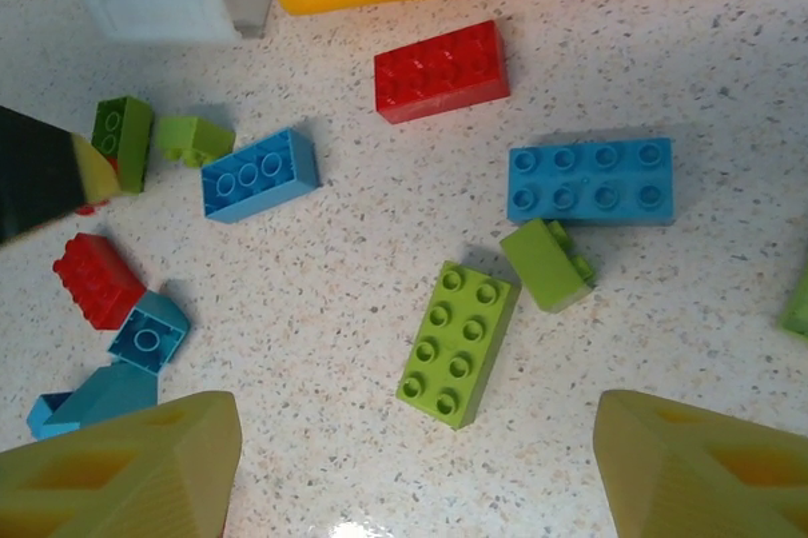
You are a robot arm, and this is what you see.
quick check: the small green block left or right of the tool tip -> right
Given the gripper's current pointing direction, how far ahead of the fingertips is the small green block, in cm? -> 10.3 centimeters
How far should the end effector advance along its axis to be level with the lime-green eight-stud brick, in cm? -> 10.6 centimeters
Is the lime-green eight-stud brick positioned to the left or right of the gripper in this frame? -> right
